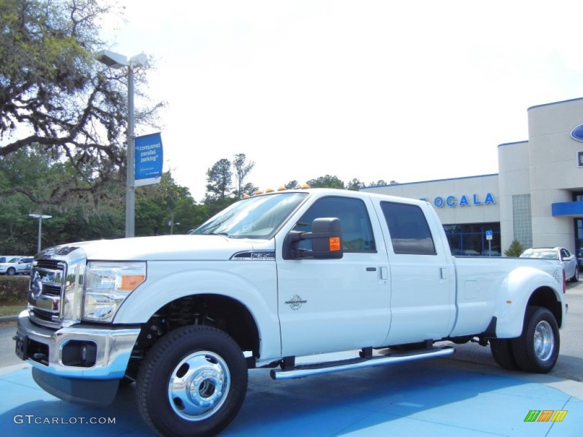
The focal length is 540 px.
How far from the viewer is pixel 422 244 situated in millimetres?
5926

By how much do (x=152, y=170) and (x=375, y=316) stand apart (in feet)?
26.7

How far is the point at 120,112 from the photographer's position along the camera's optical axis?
55.7 feet

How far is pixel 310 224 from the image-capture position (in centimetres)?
502

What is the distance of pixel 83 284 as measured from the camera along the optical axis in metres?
3.85

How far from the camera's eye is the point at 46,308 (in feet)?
13.7

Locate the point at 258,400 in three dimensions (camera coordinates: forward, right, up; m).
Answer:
(5.39, -0.33, -1.83)

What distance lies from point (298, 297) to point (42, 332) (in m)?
2.01

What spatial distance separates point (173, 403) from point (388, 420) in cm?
193

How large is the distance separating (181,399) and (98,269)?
1113 millimetres

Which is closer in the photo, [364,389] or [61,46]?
[364,389]

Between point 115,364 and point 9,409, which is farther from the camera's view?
point 9,409

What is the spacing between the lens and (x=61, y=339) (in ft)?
12.3

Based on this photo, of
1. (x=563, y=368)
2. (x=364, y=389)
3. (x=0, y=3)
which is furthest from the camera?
(x=0, y=3)

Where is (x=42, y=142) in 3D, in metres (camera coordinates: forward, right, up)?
(16.33, -7.53, 2.30)

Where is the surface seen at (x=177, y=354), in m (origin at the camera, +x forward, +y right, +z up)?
(3.89, -0.82, -0.98)

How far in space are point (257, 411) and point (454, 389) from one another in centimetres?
225

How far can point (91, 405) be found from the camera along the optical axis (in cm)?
386

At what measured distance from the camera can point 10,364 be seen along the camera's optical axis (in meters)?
7.54

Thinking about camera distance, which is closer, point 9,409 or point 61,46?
point 9,409

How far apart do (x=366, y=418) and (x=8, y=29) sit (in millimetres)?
13197

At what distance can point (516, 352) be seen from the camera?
6.54 metres

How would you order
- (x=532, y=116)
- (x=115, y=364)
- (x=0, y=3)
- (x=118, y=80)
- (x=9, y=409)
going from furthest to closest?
(x=532, y=116) > (x=118, y=80) > (x=0, y=3) > (x=9, y=409) > (x=115, y=364)
